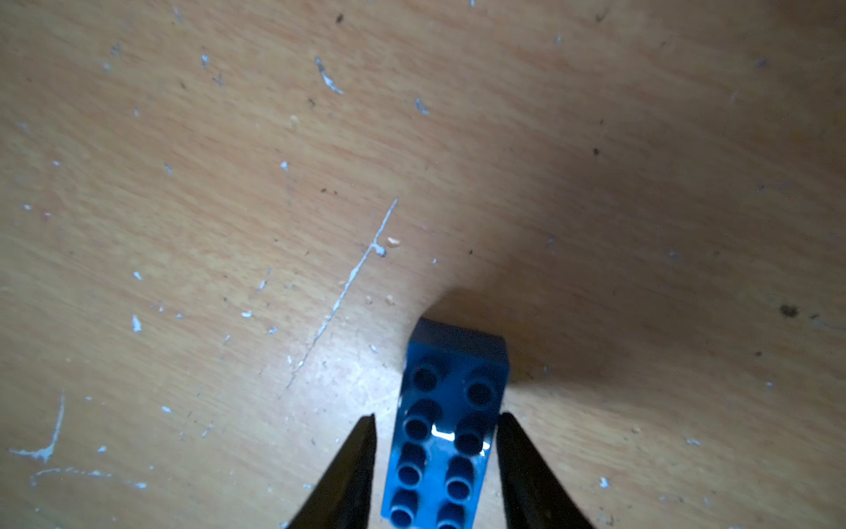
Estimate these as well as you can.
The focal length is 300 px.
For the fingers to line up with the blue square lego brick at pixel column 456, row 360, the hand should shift 0.8 cm to the right.
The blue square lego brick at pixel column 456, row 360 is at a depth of 8.7 cm.
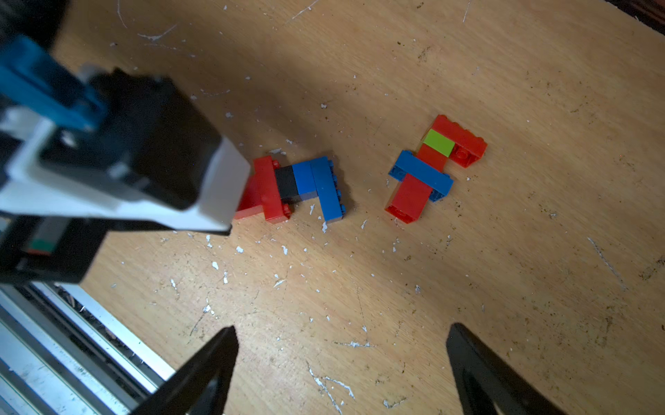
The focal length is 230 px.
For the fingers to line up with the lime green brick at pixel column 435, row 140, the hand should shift 10.6 cm to the right.
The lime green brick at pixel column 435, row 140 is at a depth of 25.8 cm.
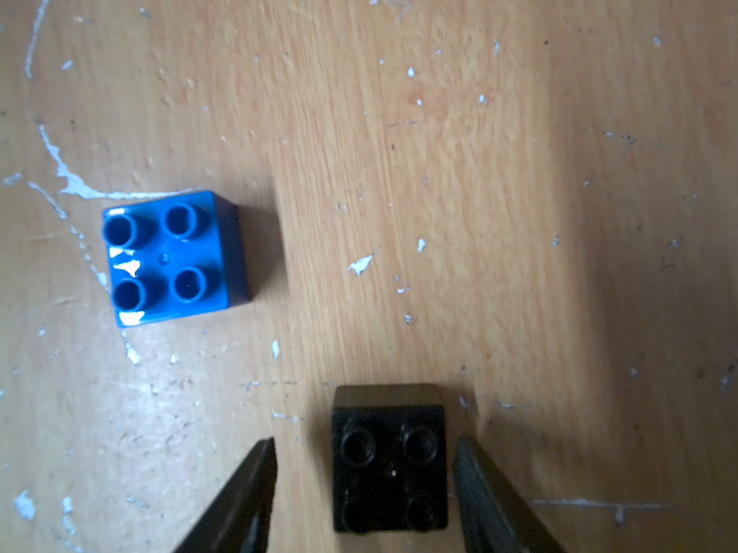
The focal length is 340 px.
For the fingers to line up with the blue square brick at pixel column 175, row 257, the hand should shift 5.0 cm to the left.
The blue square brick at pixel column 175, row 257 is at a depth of 9.2 cm.
